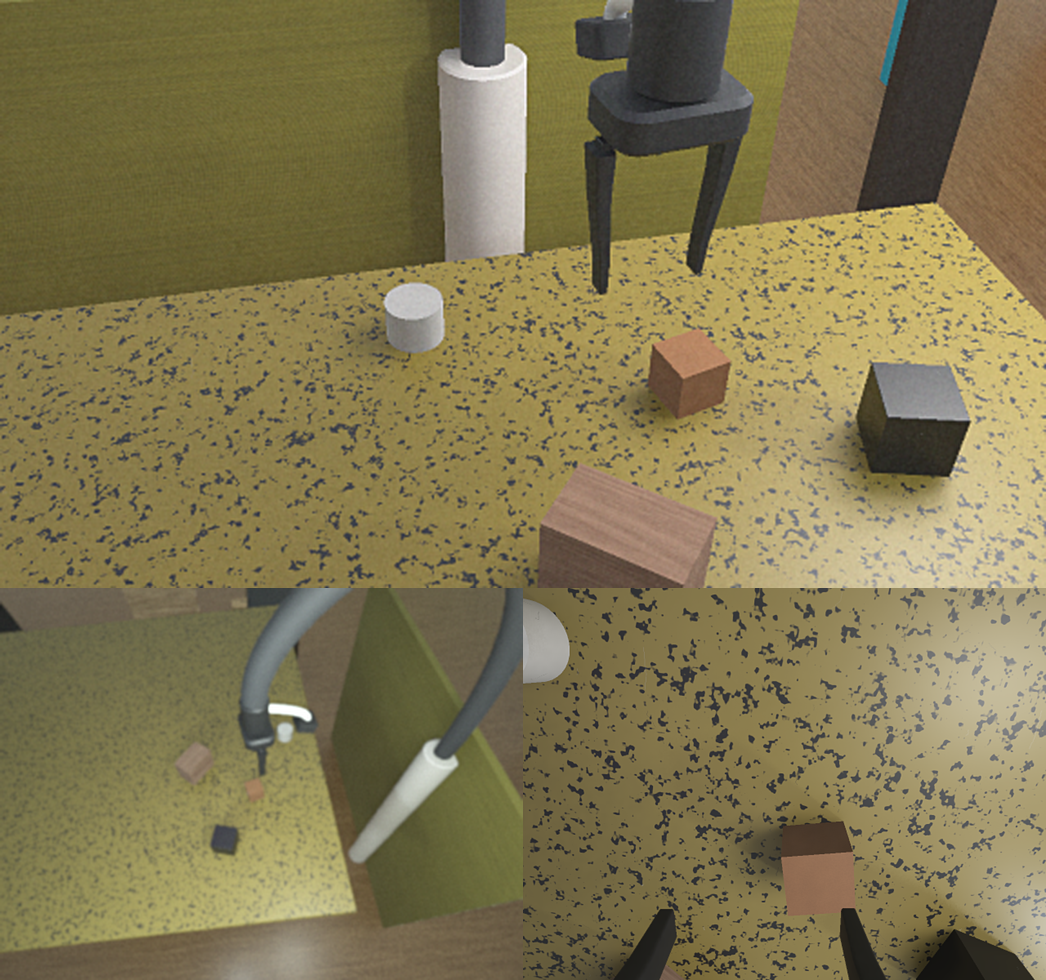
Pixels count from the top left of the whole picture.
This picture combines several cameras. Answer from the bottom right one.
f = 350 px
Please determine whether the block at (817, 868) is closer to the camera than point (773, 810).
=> Yep.
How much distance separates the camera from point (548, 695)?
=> 19.6 centimetres.
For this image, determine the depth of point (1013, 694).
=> 19.0 centimetres.
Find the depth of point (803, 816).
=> 21.6 centimetres.
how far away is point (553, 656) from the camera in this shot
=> 17.6 centimetres.
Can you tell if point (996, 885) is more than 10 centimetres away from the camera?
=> Yep.
